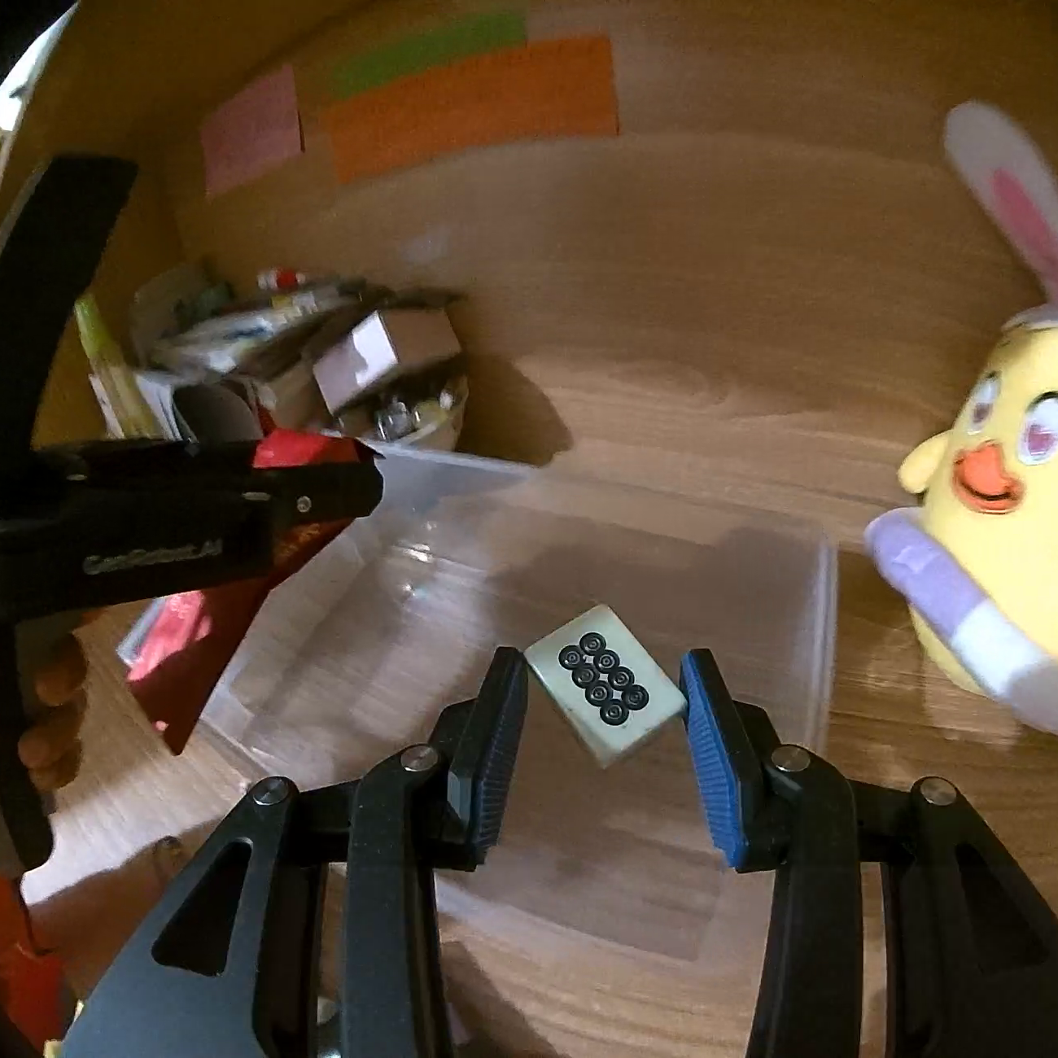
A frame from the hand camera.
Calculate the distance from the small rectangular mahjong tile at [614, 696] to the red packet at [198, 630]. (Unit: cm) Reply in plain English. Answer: Looks like 13.3 centimetres.
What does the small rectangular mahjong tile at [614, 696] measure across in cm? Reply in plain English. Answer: Looks like 2.4 centimetres.
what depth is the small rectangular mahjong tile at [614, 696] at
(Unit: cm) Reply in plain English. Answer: 11.0 centimetres.
